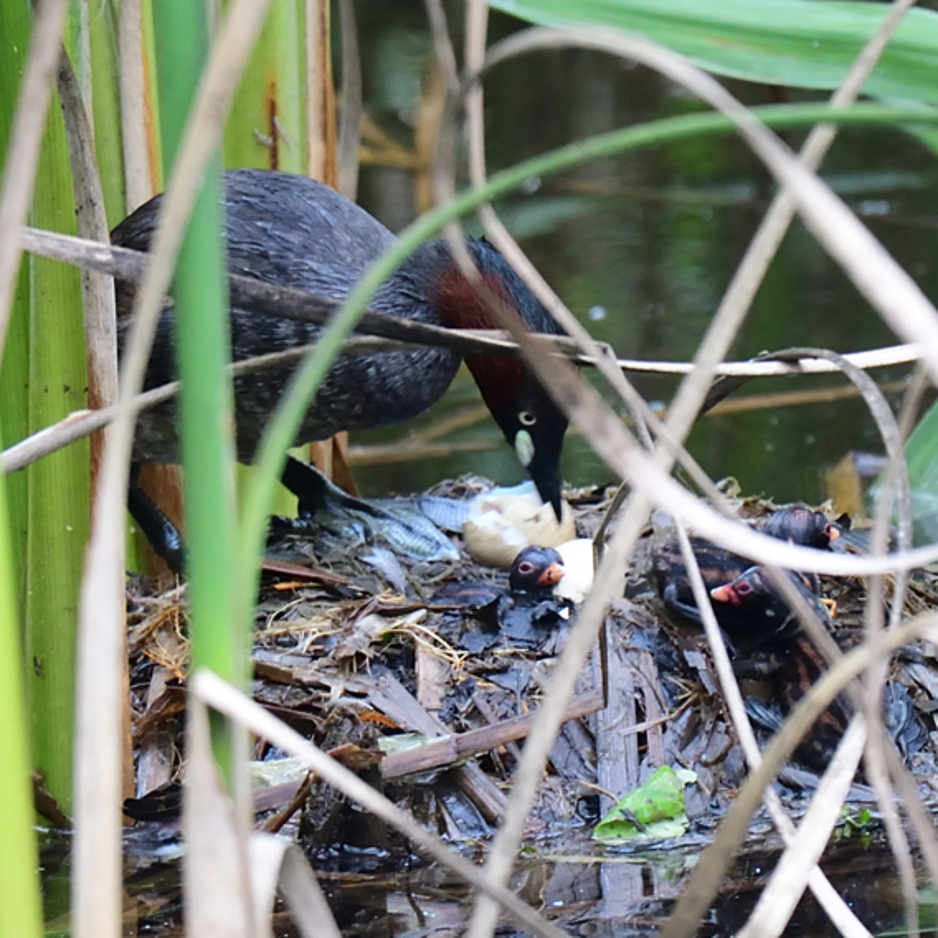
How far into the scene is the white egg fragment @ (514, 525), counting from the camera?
849mm.

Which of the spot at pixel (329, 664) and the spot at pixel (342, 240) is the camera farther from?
The spot at pixel (342, 240).

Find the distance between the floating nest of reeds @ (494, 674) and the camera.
750mm.

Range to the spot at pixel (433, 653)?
749mm.

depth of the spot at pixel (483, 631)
775mm.

